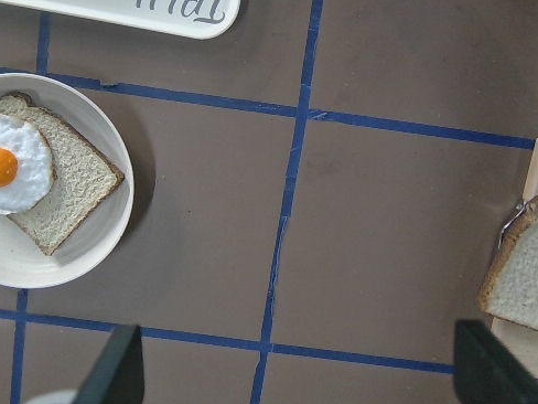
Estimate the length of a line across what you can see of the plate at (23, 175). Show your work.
True size ≈ 19.8 cm
Edges: (23, 74), (23, 287)
Size in the image = 287 - 74 = 213 px
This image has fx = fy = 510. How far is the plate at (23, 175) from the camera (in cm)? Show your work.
Depth = focal length · true size / size in the image = 510 · 19.8 / 213 = 47.4 cm
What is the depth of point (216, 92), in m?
0.477
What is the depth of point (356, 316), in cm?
51.1
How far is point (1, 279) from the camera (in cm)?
47.8
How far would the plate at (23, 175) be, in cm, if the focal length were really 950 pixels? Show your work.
Depth = focal length · true size / size in the image = 950 · 19.8 / 213 = 88.3 cm
